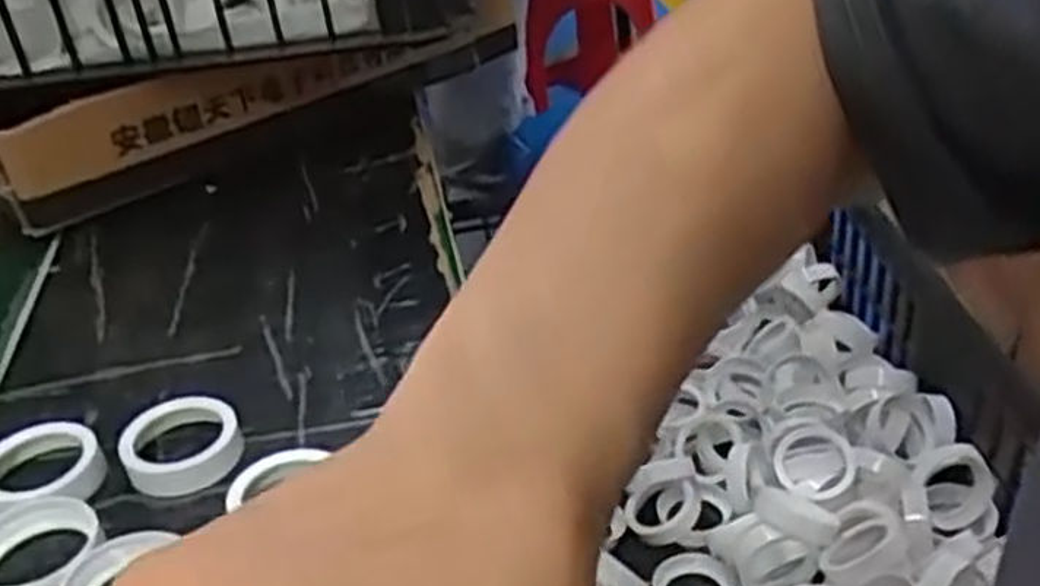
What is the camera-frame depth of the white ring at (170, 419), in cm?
50.5
